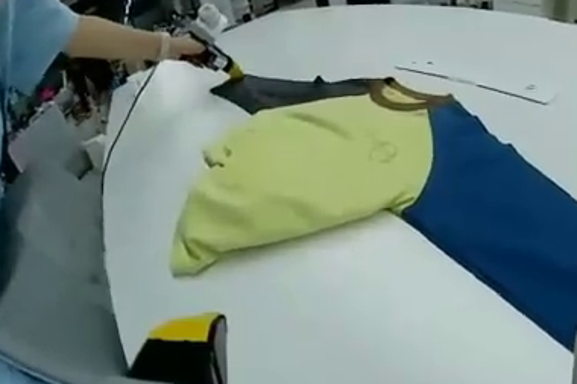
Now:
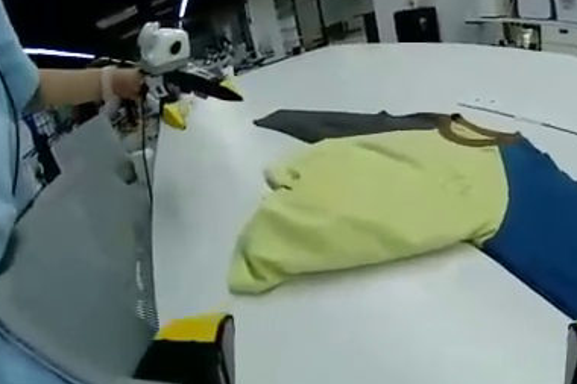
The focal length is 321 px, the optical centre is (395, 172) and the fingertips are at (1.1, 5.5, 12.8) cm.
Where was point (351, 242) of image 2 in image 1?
[276, 217]
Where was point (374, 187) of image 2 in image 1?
[303, 158]
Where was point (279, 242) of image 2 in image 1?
[210, 222]
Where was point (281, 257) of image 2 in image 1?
[212, 236]
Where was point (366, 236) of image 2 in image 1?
[290, 210]
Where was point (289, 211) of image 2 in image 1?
[219, 191]
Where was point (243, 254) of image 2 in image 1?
[181, 236]
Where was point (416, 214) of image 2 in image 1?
[340, 185]
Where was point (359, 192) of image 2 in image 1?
[288, 164]
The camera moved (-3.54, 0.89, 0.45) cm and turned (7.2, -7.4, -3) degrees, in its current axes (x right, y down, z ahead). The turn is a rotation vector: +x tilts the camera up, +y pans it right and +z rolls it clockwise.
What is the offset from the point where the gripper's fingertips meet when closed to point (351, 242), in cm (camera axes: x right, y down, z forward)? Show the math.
Match in image 1: (276, 217)
Lens distortion: too large to triangulate
Depth by eye ≈ 26.2 cm
Right of the camera = (x - centre x) × depth / focal length = (351 - 395) × 26.2 / 321 = -3.6 cm
Down from the camera = (y - centre y) × depth / focal length = (242 - 172) × 26.2 / 321 = 5.7 cm
Offset = (right, down, depth) - fingertips = (-3.6, 5.7, 26.2) - (1.1, 5.5, 12.8) = (-4.7, 0.2, 13.4) cm
Between the fingers? no
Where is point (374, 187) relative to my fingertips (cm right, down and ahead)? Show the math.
Match in image 1: (303, 158)
Lens distortion: too large to triangulate
Depth by eye ≈ 36.7 cm
Right of the camera = (x - centre x) × depth / focal length = (374 - 395) × 36.7 / 321 = -2.4 cm
Down from the camera = (y - centre y) × depth / focal length = (187 - 172) × 36.7 / 321 = 1.7 cm
Offset = (right, down, depth) - fingertips = (-2.4, 1.7, 36.7) - (1.1, 5.5, 12.8) = (-3.5, -3.8, 23.9) cm
Between the fingers? no
